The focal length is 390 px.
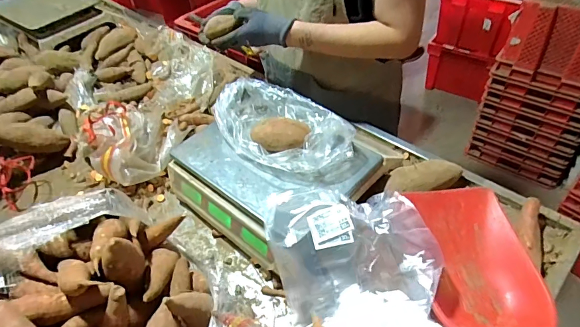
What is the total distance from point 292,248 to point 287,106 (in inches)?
11.79

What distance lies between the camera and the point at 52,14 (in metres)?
1.206

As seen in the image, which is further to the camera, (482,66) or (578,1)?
(482,66)

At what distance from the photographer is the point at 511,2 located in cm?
177.9

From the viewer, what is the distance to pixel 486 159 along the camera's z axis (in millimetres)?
1882

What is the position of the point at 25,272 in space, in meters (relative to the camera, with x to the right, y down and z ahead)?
(-0.318, 0.130, 0.469)

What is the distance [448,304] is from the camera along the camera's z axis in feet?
1.759

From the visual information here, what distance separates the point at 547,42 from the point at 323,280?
1442 millimetres

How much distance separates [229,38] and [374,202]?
442 millimetres

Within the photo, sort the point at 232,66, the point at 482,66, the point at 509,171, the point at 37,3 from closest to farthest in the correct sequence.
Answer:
the point at 232,66 → the point at 37,3 → the point at 509,171 → the point at 482,66

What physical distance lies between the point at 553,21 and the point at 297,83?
1141mm

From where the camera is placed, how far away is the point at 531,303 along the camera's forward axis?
0.533m

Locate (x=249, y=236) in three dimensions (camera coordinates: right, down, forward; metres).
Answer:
(-0.065, 0.118, 0.634)

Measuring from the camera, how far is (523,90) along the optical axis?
1.604m

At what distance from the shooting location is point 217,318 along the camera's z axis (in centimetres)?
45.8

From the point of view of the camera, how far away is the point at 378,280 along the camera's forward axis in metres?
0.543

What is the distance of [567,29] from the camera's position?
140.3cm

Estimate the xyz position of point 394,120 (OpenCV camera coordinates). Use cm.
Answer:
(25.1, -10.3, 93.5)

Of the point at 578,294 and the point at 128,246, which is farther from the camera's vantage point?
the point at 578,294

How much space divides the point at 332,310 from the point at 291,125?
1.005 feet

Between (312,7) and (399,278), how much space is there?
0.526 meters

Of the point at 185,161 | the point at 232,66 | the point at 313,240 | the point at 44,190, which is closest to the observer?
the point at 313,240

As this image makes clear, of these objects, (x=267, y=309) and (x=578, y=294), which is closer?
(x=267, y=309)
